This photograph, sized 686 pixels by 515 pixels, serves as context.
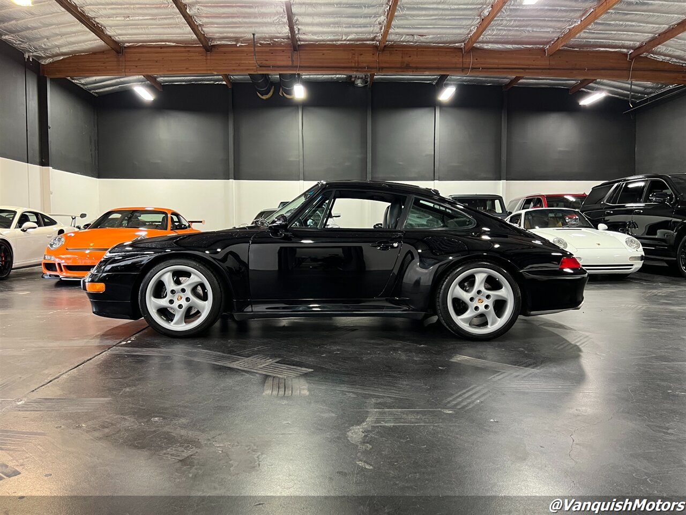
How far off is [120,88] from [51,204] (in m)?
4.94

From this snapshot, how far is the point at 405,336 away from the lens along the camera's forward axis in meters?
3.44

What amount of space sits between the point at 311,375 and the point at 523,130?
1489 centimetres

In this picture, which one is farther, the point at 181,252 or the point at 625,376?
the point at 181,252

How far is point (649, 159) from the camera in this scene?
1443 centimetres

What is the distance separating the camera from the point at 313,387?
2.34m

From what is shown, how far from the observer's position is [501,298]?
3256mm

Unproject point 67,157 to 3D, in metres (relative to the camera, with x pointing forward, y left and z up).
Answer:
(12.61, 8.27, 2.99)

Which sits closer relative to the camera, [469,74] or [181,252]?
[181,252]

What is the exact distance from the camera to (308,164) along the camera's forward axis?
14.5m

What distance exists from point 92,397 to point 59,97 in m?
13.4

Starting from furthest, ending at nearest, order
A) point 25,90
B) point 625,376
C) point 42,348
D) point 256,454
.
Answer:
1. point 25,90
2. point 42,348
3. point 625,376
4. point 256,454

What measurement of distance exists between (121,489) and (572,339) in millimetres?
3227

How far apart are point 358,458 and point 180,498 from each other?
0.64m

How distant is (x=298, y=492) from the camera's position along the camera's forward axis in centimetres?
142

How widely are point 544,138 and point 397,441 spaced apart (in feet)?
51.4

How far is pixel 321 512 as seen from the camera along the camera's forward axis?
4.33 ft

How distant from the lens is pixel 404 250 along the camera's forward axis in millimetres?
3236

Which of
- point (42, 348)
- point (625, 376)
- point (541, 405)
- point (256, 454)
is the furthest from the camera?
point (42, 348)

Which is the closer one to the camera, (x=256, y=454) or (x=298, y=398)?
(x=256, y=454)

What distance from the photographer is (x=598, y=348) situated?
3105 millimetres

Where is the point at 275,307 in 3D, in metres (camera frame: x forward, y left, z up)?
(3.21, 0.52, -0.38)

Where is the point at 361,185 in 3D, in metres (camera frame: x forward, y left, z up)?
(3.46, -0.15, 0.59)
